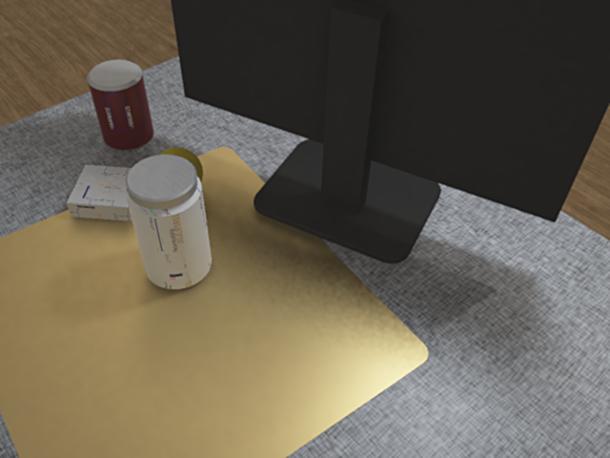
more distant of the monitor near (404,103) / the box near (100,194): the box
line length the can near (121,104) to the monitor near (404,103): 15 inches
viewer distance to the can near (121,104): 33 inches
the spot at (598,355) depth (from camera): 26 inches
the jar near (169,220) depth: 25 inches
estimated depth of the spot at (69,428): 24 inches
the spot at (555,75) distance from viewpoint: 23 inches
spatial distance the jar near (169,220) to the box near (100,194): 8 inches
